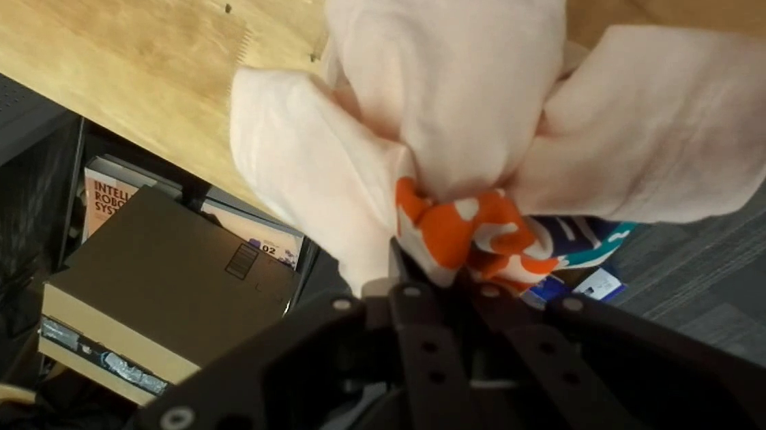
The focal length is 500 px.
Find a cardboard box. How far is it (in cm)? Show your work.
Position in the image: (167, 292)
Opposite edges: (112, 389), (209, 222)
Size in pixels = sqrt((209 - 112)^2 + (389 - 222)^2) = 193 px
Actual size: about 32.3 cm
Depth = focal length * actual size / size in pixels = 500 * 32.3 / 193 = 83.7 cm
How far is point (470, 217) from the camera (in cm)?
13.2
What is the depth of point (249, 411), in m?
0.088
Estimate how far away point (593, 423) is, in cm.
7.5
